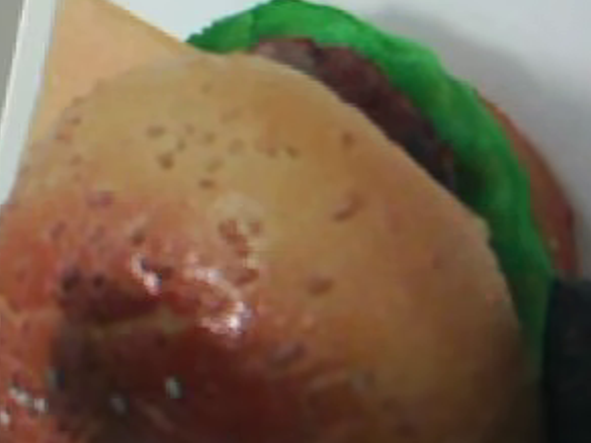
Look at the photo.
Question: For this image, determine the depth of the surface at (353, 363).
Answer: Maybe 108 mm.

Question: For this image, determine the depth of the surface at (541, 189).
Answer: Maybe 162 mm.

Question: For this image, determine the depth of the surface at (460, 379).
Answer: Maybe 111 mm.

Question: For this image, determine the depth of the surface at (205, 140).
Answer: Maybe 116 mm.

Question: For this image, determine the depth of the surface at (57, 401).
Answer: Maybe 128 mm.

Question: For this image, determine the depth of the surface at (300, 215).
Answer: Maybe 111 mm.

